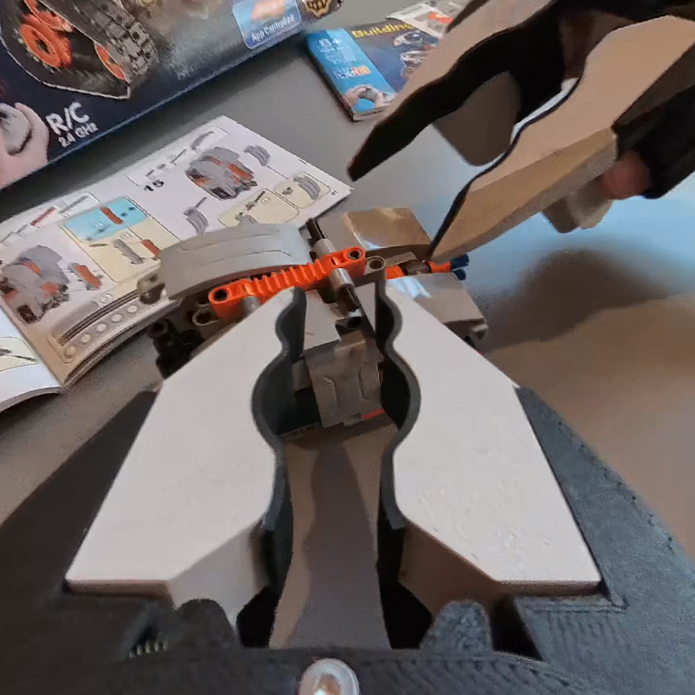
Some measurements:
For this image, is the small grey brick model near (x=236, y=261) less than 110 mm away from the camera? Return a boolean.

False

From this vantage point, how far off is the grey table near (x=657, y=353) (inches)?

9 in.

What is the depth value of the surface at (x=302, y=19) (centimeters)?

37 cm.

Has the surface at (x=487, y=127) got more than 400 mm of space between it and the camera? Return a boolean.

False

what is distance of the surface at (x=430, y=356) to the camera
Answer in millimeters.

104 mm.

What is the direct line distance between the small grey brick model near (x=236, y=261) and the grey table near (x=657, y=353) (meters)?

0.18 m.

